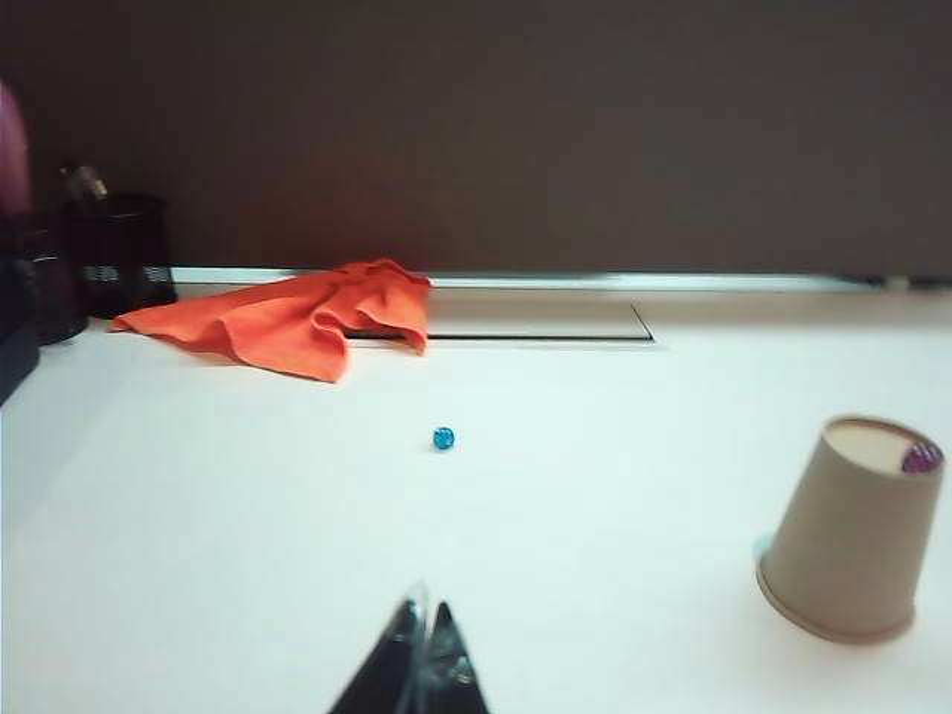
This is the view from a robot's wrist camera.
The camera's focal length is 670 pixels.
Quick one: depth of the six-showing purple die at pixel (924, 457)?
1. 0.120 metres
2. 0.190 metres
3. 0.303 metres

3

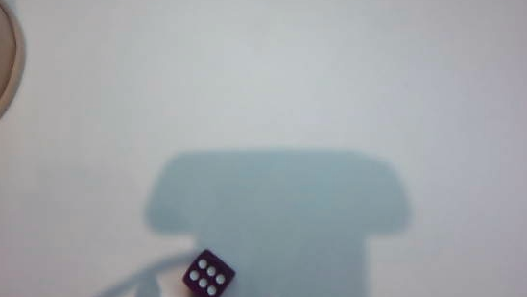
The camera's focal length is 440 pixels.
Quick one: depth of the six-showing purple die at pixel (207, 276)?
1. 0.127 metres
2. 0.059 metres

1

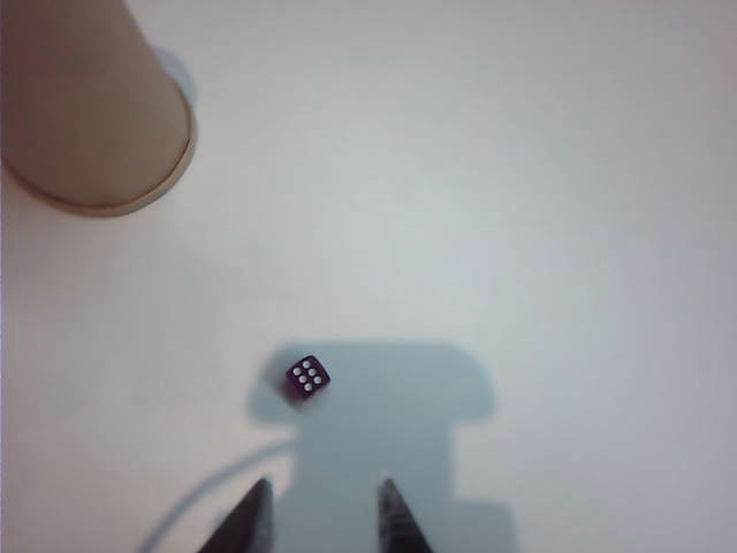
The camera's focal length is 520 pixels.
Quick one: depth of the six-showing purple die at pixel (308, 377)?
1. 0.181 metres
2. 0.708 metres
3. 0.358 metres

1

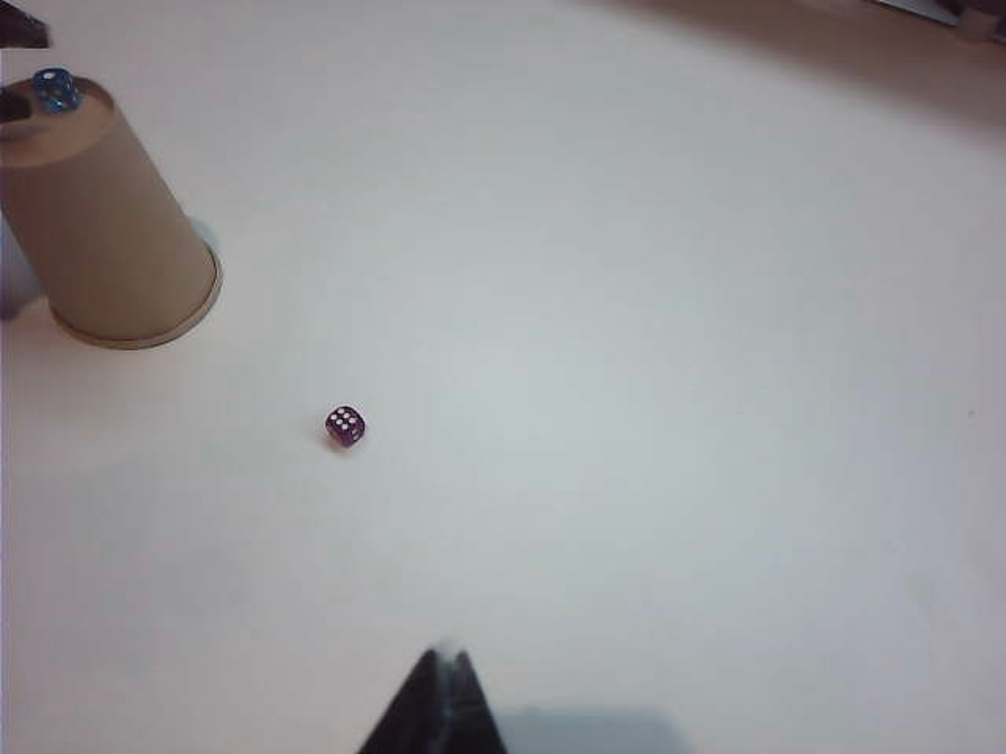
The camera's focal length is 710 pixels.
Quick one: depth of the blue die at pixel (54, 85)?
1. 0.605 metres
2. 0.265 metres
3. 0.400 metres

2

